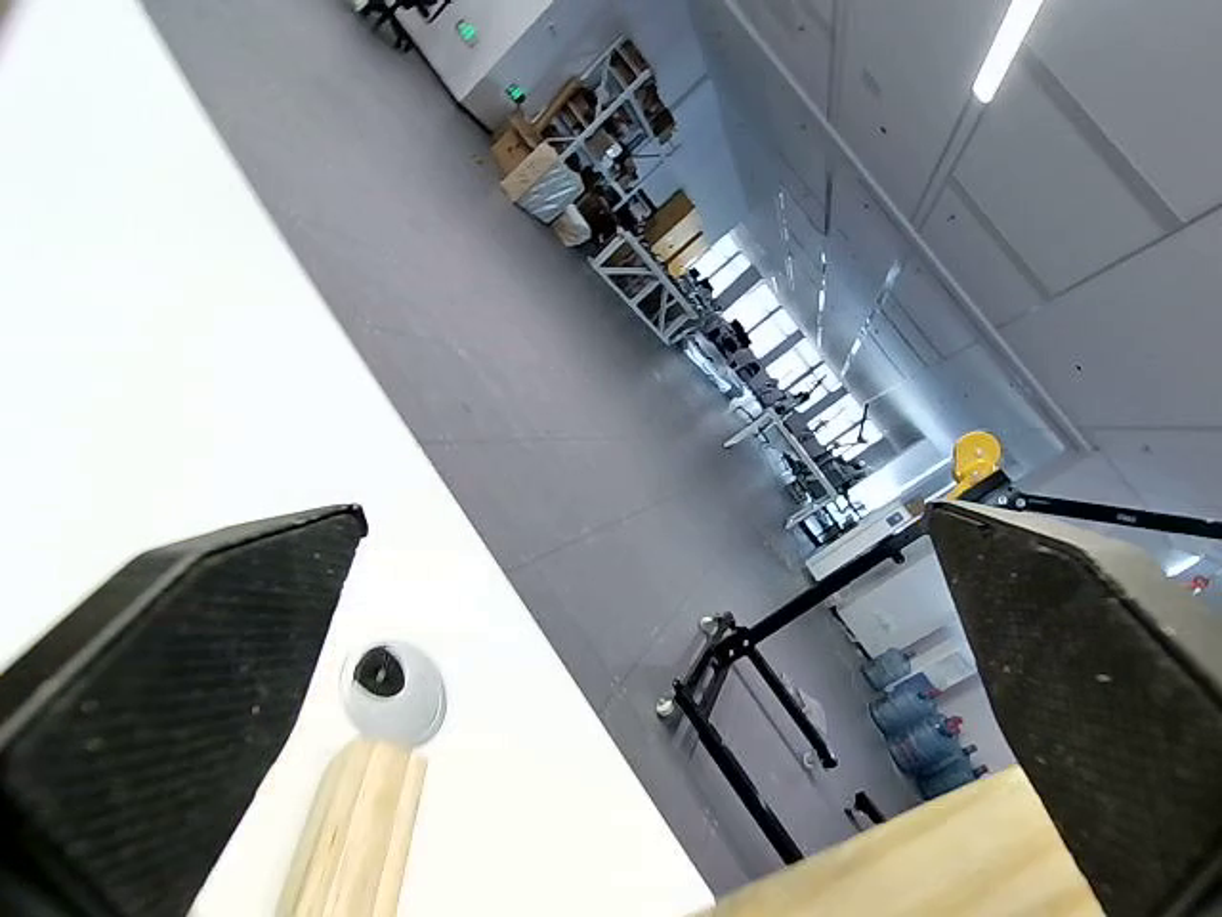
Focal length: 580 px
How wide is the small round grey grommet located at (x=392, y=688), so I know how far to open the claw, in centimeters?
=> 5.4 centimeters
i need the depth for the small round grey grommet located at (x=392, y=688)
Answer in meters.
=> 0.291 meters
